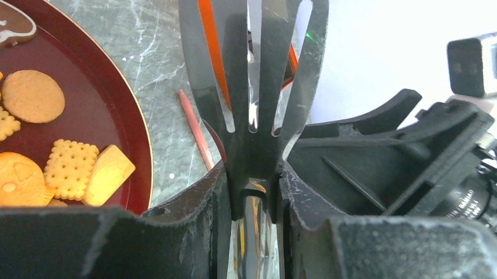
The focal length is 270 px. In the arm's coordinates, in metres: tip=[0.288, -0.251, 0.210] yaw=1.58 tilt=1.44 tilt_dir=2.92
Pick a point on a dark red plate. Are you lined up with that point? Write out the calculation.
Dark red plate: pixel (101, 121)
Spot straight below the gripper: (89, 189)
Gap right in the image ≈ 0.003 m
Gap up in the image ≈ 0.070 m
Image right, in the arm's axes = (cos(yaw), sin(yaw)) = (cos(1.58), sin(1.58)) = (-0.009, 1.000)
Image up, in the arm's axes = (-sin(yaw), cos(yaw)) = (-1.000, -0.009)
Move = gap right · image right + gap up · image up = 0.003 · (-0.009, 1.000) + 0.070 · (-1.000, -0.009) = (-0.070, 0.002) m
Target = tip + move = (0.288, -0.251) + (-0.070, 0.002) = (0.218, -0.249) m
Distance to move = √((-0.070)² + 0.002²) = 0.070 m
Lined up (within 0.02 m)? 0.070 ≥ 0.02, so no
